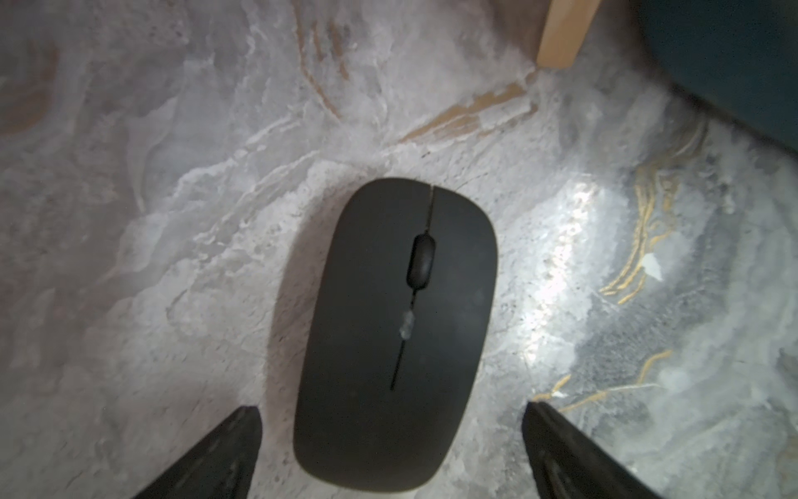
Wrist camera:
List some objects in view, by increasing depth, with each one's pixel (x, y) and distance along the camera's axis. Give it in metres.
wooden leg: [568, 22], 0.082 m
black computer mouse: [397, 335], 0.092 m

